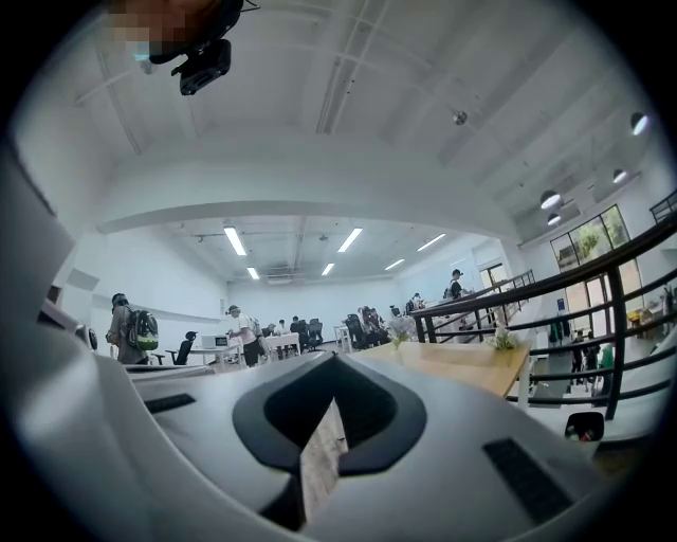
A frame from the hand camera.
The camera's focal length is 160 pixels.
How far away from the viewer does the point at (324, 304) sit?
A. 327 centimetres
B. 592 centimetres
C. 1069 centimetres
B

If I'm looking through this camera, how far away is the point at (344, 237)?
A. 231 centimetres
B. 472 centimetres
B

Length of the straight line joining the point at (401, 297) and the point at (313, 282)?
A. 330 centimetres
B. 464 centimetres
A

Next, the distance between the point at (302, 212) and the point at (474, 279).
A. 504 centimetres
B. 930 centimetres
A

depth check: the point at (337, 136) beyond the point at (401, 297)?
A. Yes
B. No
B

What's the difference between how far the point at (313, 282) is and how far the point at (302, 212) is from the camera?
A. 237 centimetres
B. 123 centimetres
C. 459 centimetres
C

